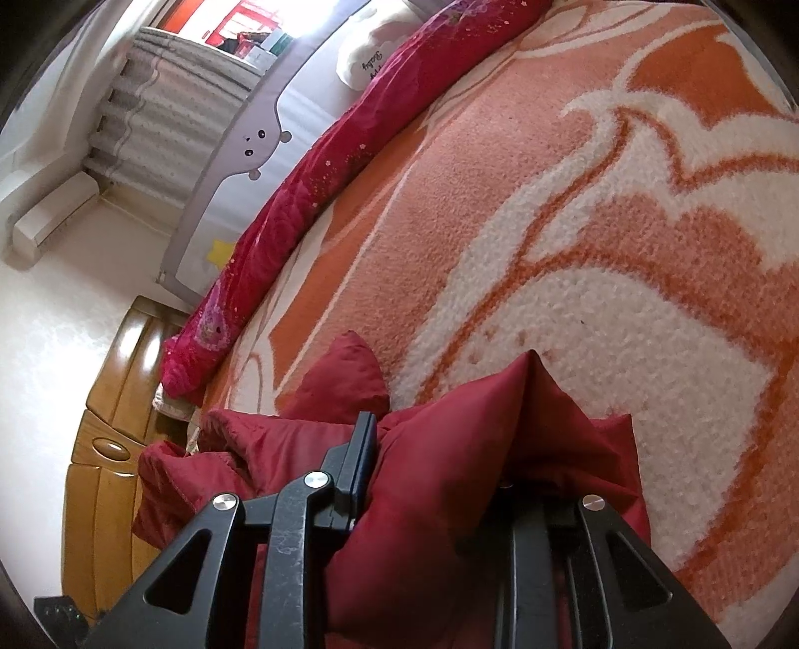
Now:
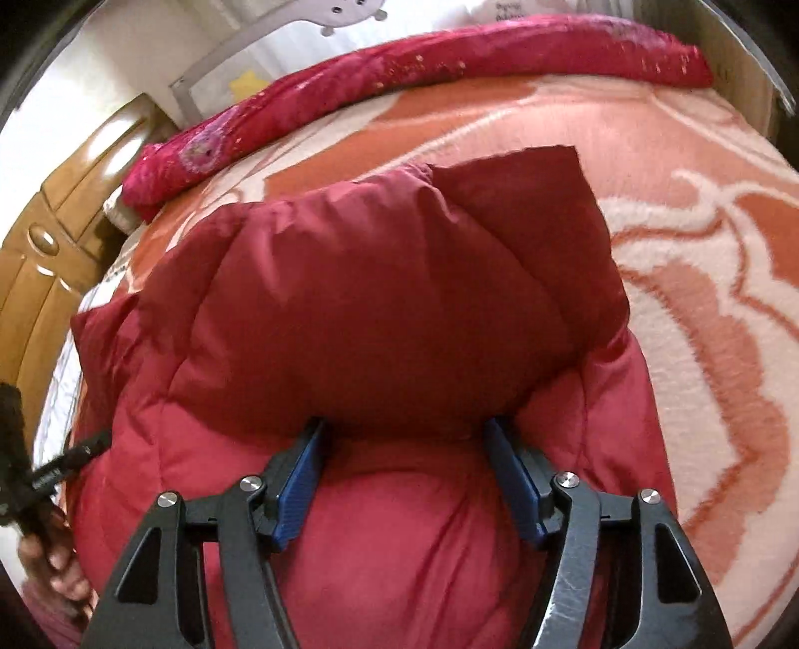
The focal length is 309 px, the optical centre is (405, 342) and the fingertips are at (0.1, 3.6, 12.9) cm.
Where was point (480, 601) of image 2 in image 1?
out of view
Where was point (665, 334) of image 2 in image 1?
[618, 295]
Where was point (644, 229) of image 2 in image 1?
[555, 200]
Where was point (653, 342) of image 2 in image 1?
[607, 313]
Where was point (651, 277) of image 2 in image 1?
[579, 246]
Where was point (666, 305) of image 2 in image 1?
[607, 264]
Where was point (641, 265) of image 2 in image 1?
[565, 240]
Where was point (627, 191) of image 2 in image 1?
[526, 173]
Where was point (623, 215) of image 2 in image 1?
[529, 202]
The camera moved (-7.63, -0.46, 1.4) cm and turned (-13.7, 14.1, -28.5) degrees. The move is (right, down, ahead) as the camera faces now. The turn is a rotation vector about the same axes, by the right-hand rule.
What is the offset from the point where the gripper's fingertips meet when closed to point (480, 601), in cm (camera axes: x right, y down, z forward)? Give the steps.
Same point in image 1: out of view, so can't triangulate
Depth ≈ 7.2 cm
Right of the camera ≈ 2.5 cm
Down from the camera ≈ 8.4 cm
Offset = (right, down, depth) − fingertips = (2.5, 8.4, 7.2) − (0.1, 3.6, 12.9) = (2.4, 4.8, -5.7) cm
If I closed now, would that point be between the fingertips? no
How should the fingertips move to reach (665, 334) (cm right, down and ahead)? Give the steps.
Same point in image 1: (618, 295)
Lens distortion: too large to triangulate
Depth ≈ 13.9 cm
Right of the camera ≈ 16.0 cm
Down from the camera ≈ -0.5 cm
Offset = (right, down, depth) − fingertips = (16.0, -0.5, 13.9) − (0.1, 3.6, 12.9) = (15.9, -4.1, 1.0) cm
If I closed now, would that point be between the fingertips? no
